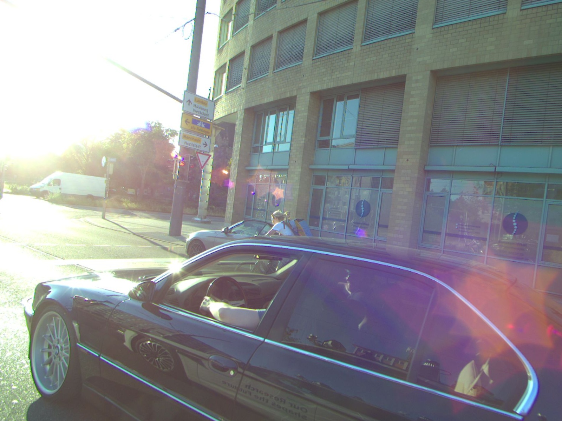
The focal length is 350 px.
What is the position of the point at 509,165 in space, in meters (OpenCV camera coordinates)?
(7.35, -1.41, 10.78)

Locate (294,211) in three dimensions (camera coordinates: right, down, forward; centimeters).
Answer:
(63, 5, 1589)

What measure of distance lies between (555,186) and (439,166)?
3.52 m

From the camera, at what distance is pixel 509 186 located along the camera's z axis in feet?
38.4

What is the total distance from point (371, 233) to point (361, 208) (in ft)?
3.58

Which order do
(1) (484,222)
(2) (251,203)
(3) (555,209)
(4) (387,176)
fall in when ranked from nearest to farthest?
1. (3) (555,209)
2. (1) (484,222)
3. (4) (387,176)
4. (2) (251,203)

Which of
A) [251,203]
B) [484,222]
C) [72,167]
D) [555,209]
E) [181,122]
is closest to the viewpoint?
[555,209]

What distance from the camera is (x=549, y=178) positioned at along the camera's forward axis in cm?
1010

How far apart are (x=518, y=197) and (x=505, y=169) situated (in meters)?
3.33

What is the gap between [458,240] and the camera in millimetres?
11593

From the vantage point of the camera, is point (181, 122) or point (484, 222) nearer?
point (484, 222)

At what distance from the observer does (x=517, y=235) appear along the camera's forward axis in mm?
10493

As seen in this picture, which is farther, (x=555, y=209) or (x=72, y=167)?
(x=72, y=167)

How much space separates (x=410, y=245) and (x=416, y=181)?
7.21 feet

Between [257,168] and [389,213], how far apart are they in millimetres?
8448

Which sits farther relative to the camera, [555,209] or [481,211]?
[481,211]

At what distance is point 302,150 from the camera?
15.9m

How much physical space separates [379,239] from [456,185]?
369 centimetres

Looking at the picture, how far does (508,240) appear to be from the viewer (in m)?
10.7

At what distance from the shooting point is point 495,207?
10949 mm

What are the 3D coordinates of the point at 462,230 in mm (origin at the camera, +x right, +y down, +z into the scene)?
(6226, 648, 11522)

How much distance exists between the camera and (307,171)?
632 inches

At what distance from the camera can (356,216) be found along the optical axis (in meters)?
14.4
